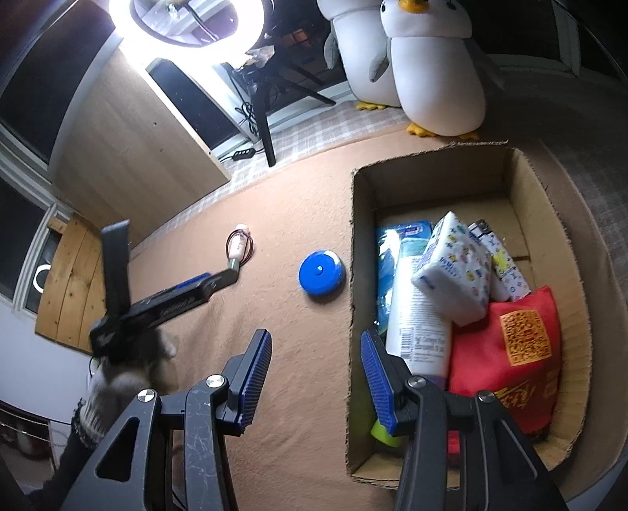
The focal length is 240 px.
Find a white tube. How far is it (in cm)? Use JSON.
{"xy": [419, 334], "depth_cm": 14.6}
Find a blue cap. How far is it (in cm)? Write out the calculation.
Location: (321, 272)
Endpoints: (321, 250), (321, 295)
Size in pixels = 295 − 250 = 45 px
Physical size ≈ 4.8 cm
Distance from the camera = focal length × physical size ÷ size in pixels = 240 × 4.8 ÷ 45 = 25.6 cm
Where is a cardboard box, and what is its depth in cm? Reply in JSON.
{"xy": [489, 181], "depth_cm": 19.0}
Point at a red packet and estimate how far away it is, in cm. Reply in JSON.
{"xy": [509, 353], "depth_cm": 10.9}
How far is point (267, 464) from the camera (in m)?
0.202
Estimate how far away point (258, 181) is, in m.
0.403
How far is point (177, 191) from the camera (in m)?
0.478
